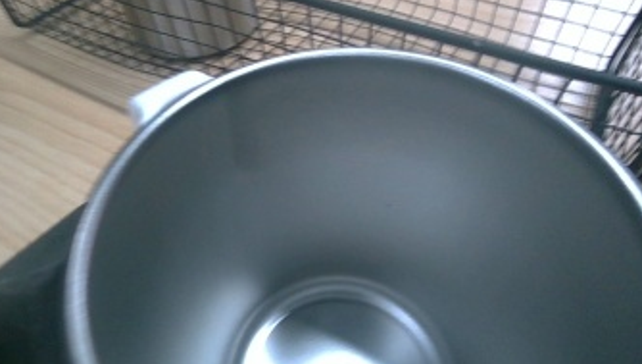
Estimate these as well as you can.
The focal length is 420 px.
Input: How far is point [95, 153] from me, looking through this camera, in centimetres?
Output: Around 21.7 centimetres
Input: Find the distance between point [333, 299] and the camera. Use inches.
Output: Around 4.8 inches
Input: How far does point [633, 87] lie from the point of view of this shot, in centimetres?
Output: Around 11.6 centimetres
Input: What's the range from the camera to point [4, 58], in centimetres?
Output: Around 27.8 centimetres
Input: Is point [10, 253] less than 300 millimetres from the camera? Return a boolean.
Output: True
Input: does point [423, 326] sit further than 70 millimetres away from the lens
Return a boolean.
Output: True
